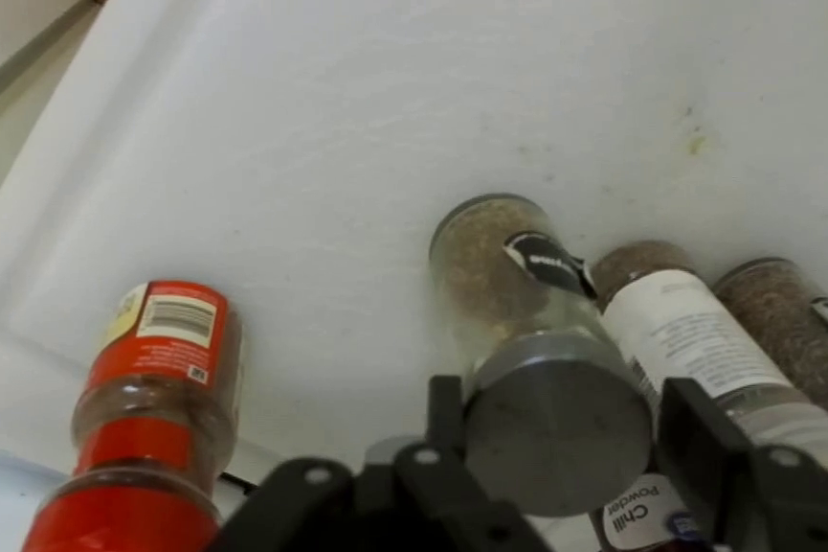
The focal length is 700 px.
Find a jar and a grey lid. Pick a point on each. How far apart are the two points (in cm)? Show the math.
Jar: at (125, 523), depth ≈ 15.1 cm
Grey lid: at (555, 415), depth ≈ 15.6 cm
Gap in the image plane ≈ 9.6 cm
Depth gap = 15.6 − 15.1 = 0.5 cm
Straight-line distance = √(gap in the image plane² + depth gap²) = √(9.6² + 0.5²) = 9.6 cm
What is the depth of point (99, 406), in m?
0.18
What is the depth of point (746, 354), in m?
0.20
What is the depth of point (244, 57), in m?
0.19
